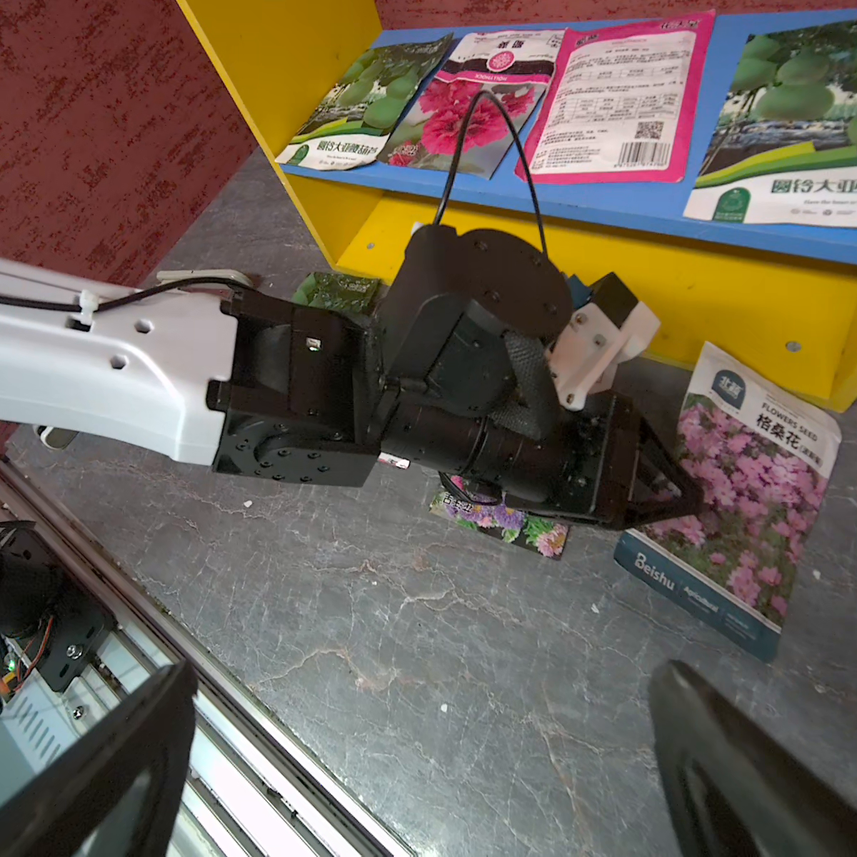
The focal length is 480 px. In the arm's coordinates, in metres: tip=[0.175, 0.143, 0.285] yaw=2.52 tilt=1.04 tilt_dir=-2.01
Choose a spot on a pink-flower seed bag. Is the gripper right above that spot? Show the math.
Pink-flower seed bag: pixel (746, 505)
Going straight down, the gripper lands at: (538, 724)
Offset right in the image ≈ 0.158 m
Offset up in the image ≈ 0.123 m
Image right, in the arm's axes = (cos(yaw), sin(yaw)) = (cos(2.52), sin(2.52)) = (-0.813, 0.582)
Image up, in the arm's axes = (-sin(yaw), cos(yaw)) = (-0.582, -0.813)
Move = offset right × image right + offset up × image up = 0.158 × (-0.813, 0.582) + 0.123 × (-0.582, -0.813) = (-0.200, -0.008) m
Goal = tip + move = (0.175, 0.143) + (-0.200, -0.008) = (-0.025, 0.135) m
Length of the move = √((-0.200)² + (-0.008)²) = 0.200 m
Lined up (within 0.02 m)? 0.200 ≥ 0.02, so no
